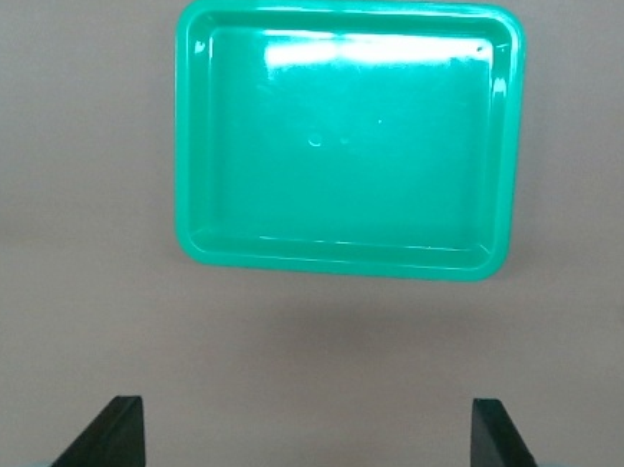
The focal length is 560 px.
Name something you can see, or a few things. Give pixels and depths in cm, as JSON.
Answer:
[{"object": "green tray", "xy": [349, 138], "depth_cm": 55.4}]

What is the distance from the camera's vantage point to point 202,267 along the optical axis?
60.3cm

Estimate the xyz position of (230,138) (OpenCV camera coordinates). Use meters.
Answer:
(-0.083, -0.098, 0.570)

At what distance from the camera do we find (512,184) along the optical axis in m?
0.515

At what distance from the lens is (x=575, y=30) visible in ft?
1.660

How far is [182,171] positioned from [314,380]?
263mm

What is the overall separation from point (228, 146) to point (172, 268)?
146mm

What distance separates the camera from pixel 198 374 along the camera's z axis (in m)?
0.629

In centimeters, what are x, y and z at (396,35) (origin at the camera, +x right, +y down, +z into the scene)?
(8.2, -19.4, 52.7)

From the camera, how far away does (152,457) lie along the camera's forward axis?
65.8 cm

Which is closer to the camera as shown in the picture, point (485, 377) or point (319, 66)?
point (319, 66)

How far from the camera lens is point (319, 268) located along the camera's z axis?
21.79 inches

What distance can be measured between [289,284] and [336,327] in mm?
68

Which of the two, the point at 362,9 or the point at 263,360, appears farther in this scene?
the point at 263,360

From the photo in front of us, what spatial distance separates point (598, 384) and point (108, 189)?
1.826 ft

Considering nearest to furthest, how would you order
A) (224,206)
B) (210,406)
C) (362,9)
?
1. (362,9)
2. (224,206)
3. (210,406)

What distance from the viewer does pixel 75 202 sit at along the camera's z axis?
607 millimetres

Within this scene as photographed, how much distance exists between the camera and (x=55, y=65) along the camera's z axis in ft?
1.898
